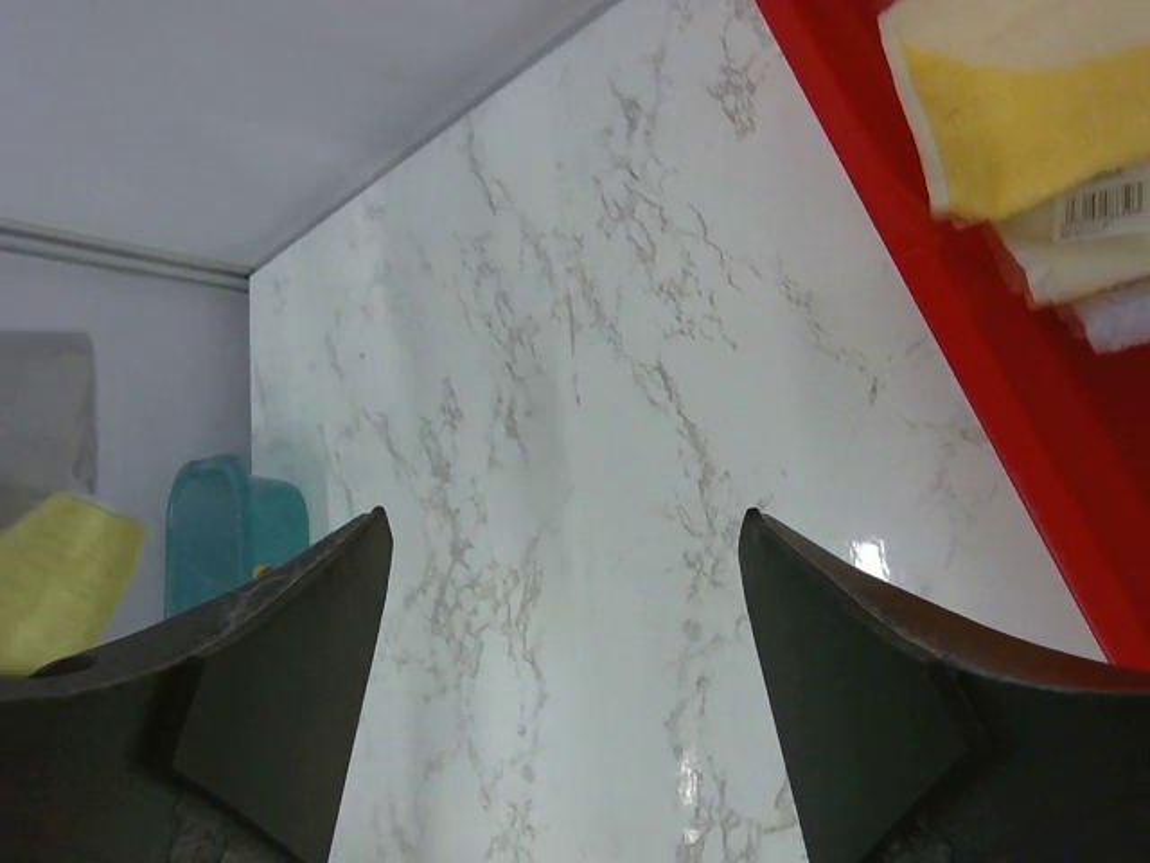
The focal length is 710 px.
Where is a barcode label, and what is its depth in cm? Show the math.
Pixel: (1104, 207)
Endpoints: (1099, 178), (1106, 235)
Span in the image = sqrt((1106 - 1099)^2 + (235 - 178)^2) = 57 px
Physical span: about 2.2 cm
Distance = focal length * physical span / span in the image = 710 * 2.2 / 57 = 27.4 cm
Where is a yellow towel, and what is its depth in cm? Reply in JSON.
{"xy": [1025, 94], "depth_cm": 26.3}
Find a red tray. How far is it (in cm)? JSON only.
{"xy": [1064, 412], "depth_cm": 26.1}
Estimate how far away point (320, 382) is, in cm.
77.0
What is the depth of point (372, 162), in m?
0.693
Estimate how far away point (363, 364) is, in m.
0.704
